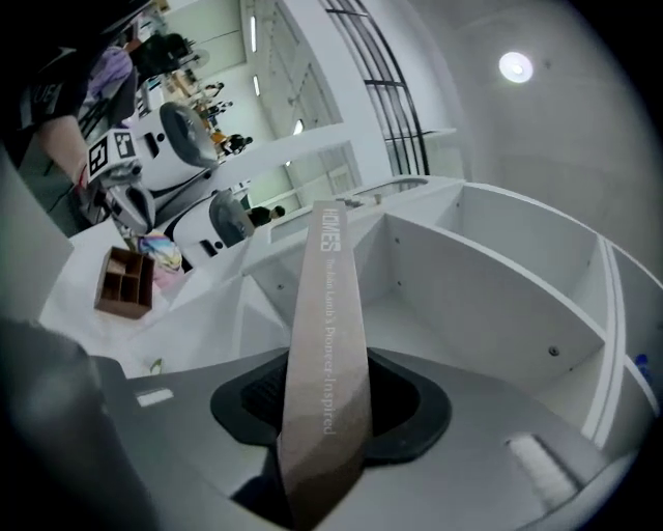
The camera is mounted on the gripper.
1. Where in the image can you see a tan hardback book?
x=323, y=354
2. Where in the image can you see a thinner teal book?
I can't answer that: there isn't a thinner teal book in the photo.
